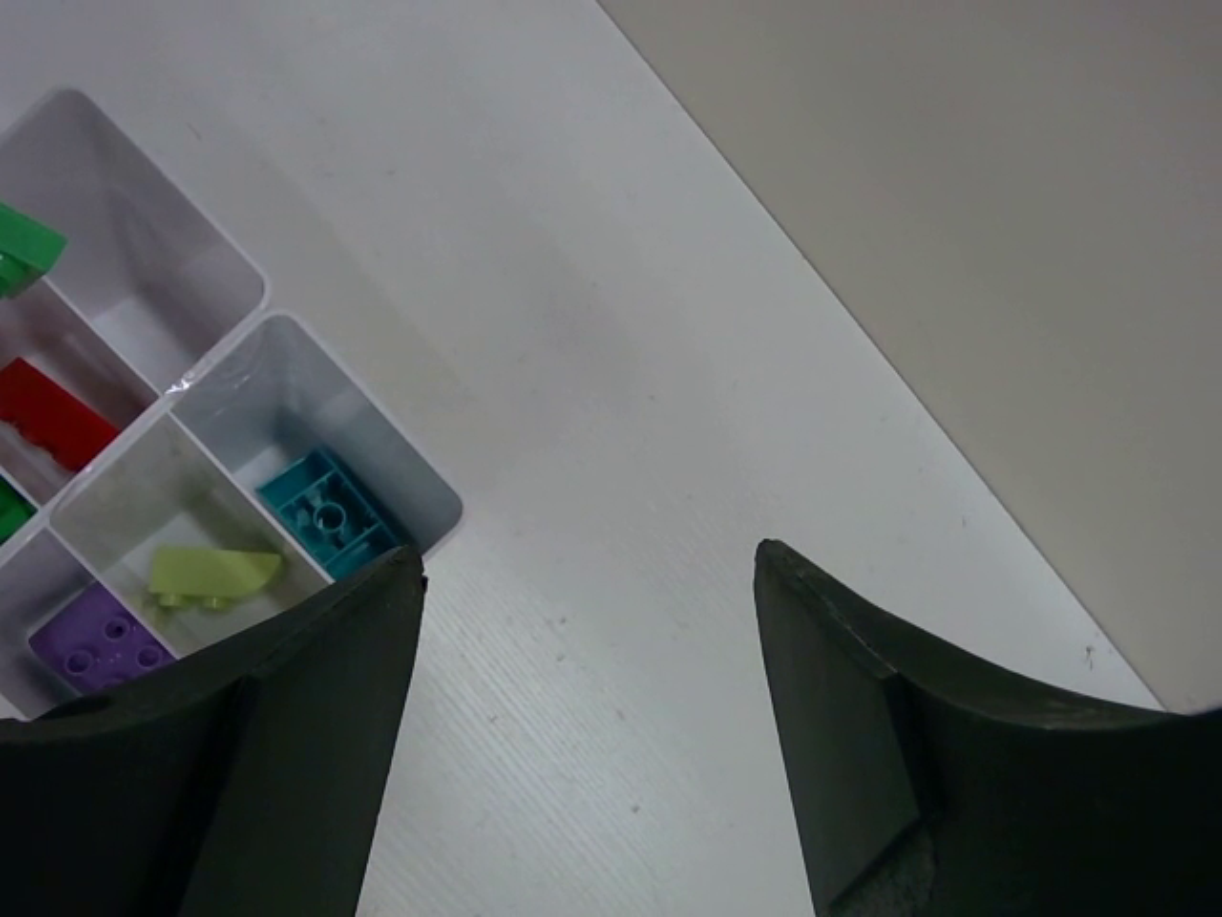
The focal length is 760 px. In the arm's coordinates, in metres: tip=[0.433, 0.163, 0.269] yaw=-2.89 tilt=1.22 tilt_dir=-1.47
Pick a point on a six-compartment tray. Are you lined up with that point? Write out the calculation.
Six-compartment tray: pixel (149, 319)
Going straight down, the gripper lands at: (419, 651)
Offset right in the image ≈ -0.137 m
Offset up in the image ≈ 0.150 m
Image right, in the arm's axes = (cos(yaw), sin(yaw)) = (cos(-2.89), sin(-2.89)) = (-0.969, -0.249)
Image up, in the arm's axes = (-sin(yaw), cos(yaw)) = (0.249, -0.969)
Move = offset right × image right + offset up × image up = -0.137 × (-0.969, -0.249) + 0.150 × (0.249, -0.969) = (0.170, -0.111) m
Goal = tip + move = (0.433, 0.163) + (0.170, -0.111) = (0.603, 0.052) m
Length of the move = √(0.170² + (-0.111)²) = 0.203 m
Lined up (within 0.02 m)? 0.203 ≥ 0.02, so no
